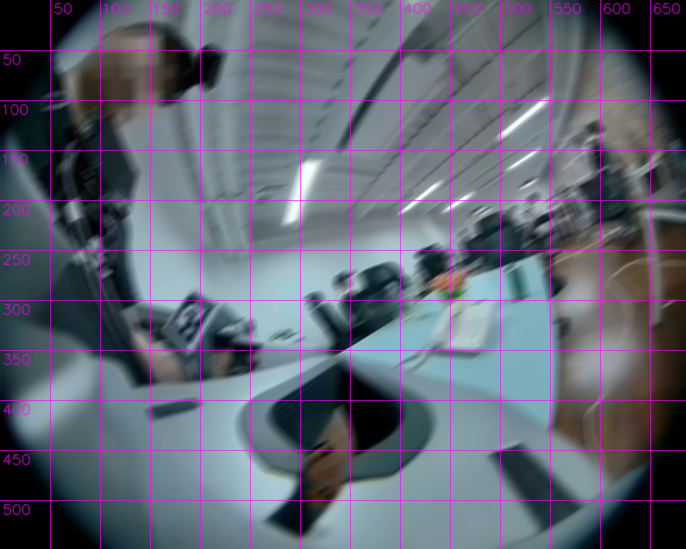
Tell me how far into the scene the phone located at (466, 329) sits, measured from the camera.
39 centimeters.
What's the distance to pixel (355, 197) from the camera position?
360 centimeters.
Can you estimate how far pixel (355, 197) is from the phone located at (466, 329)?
375 centimeters.
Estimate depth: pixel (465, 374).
29 centimeters.
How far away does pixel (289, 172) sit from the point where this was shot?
221 centimeters.
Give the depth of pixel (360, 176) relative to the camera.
293 centimeters.
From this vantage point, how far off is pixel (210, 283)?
255 centimeters.
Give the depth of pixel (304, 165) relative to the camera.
151 centimeters.
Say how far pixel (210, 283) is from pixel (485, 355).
364 centimeters.
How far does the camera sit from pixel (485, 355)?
30 centimeters.
